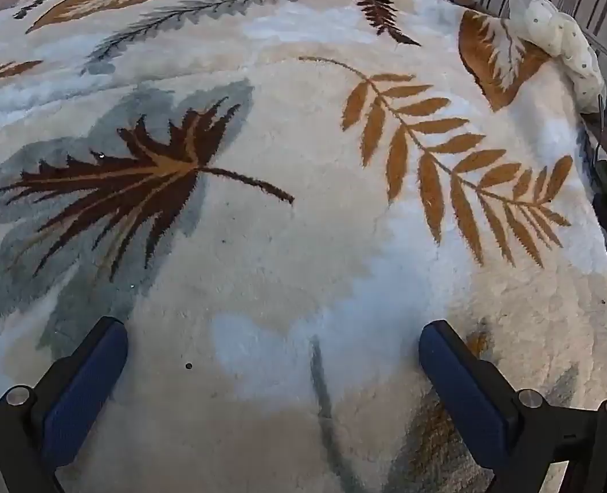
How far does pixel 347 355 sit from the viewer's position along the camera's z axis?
10.6 cm

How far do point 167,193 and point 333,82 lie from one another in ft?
0.377

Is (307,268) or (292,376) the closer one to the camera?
(292,376)

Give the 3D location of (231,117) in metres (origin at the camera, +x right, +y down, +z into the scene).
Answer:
(-0.035, -0.063, 0.162)

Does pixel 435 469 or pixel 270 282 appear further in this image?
pixel 270 282

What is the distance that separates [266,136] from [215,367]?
10.5cm

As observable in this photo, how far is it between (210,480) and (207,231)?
0.086m

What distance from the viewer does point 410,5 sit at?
0.299 m

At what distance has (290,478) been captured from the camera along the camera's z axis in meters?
0.083

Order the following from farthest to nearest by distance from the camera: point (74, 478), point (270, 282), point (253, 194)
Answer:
point (253, 194) > point (270, 282) > point (74, 478)

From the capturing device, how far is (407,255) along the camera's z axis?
0.131m

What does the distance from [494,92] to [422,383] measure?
9.41 inches

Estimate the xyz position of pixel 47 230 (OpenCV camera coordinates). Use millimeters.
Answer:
(-102, -5, 114)

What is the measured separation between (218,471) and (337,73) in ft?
0.669

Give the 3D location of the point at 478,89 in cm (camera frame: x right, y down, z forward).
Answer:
(14.0, -11.9, 23.1)

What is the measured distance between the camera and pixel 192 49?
196mm

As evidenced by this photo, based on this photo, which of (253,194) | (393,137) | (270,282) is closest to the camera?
(270,282)

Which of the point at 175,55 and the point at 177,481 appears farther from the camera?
the point at 175,55

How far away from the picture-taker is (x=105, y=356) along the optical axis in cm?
8.4

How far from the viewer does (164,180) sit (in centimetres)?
13.8

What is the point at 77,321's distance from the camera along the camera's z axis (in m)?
0.098

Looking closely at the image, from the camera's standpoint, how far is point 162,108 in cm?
16.1

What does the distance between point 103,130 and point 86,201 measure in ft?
0.150
